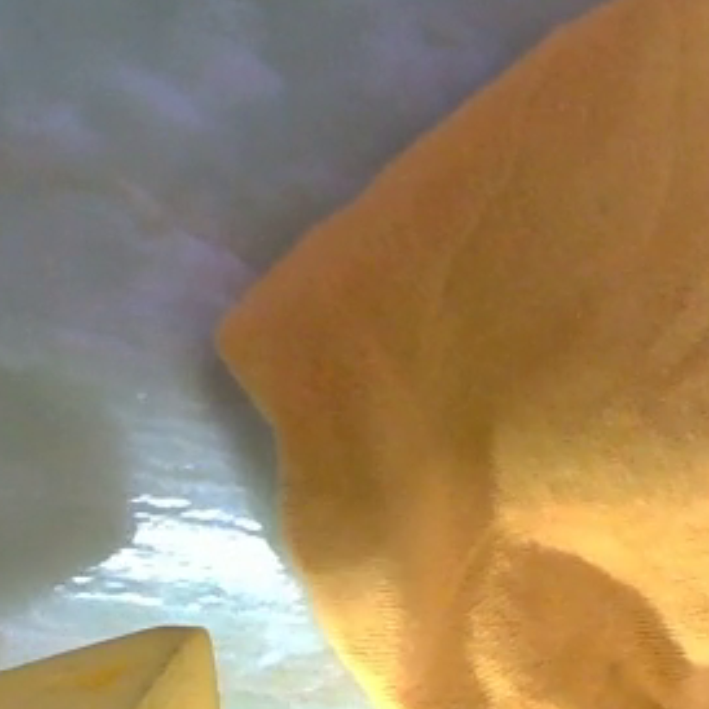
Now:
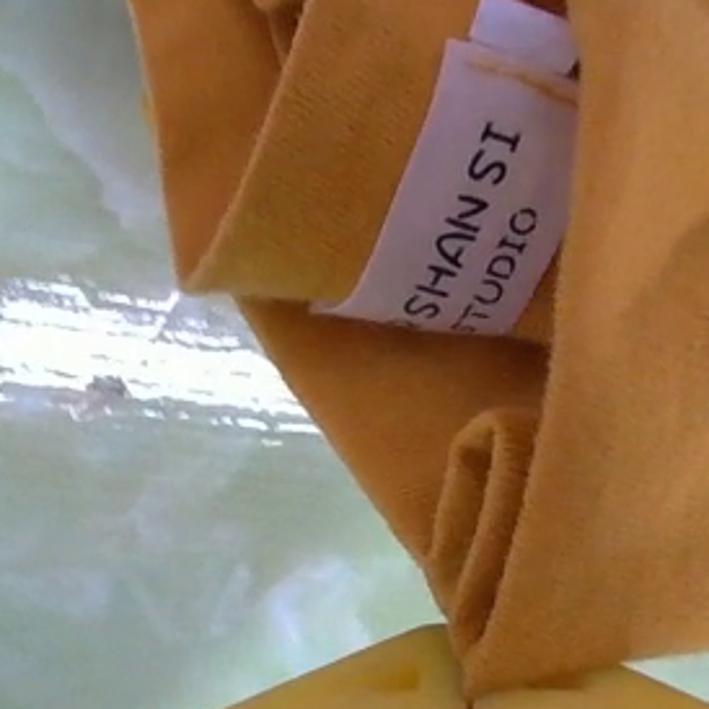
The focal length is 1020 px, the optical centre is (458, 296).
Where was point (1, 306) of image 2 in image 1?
out of view
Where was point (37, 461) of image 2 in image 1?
out of view
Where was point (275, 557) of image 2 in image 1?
out of view
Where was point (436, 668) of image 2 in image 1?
on the gripper
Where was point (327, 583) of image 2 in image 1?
out of view
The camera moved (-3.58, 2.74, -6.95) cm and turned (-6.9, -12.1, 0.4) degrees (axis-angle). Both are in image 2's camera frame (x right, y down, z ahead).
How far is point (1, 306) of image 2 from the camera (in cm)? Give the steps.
Same point in image 1: out of view, so can't triangulate
Depth by eye ≈ 15.7 cm
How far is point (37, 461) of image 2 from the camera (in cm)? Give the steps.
Same point in image 1: out of view, so can't triangulate
Depth by eye ≈ 16.9 cm
